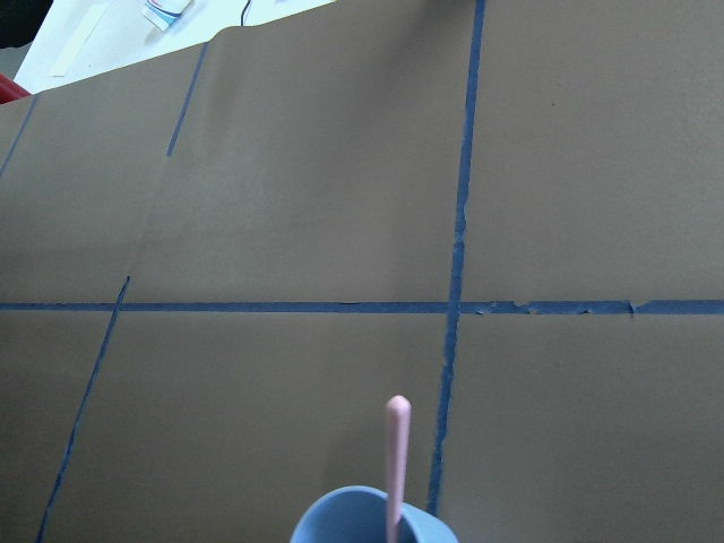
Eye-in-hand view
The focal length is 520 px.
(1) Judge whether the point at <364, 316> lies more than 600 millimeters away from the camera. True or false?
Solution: false
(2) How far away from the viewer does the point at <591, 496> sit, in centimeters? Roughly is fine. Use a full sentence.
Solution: Seen from the camera, the point at <591, 496> lies at a depth of 33 centimeters.
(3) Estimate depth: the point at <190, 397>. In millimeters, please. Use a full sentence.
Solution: From the viewpoint of this photo, the point at <190, 397> is 504 millimeters away.
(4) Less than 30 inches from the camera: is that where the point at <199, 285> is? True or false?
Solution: true
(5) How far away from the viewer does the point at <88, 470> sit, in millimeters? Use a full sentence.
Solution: The estimated depth of the point at <88, 470> from the camera is 526 millimeters.
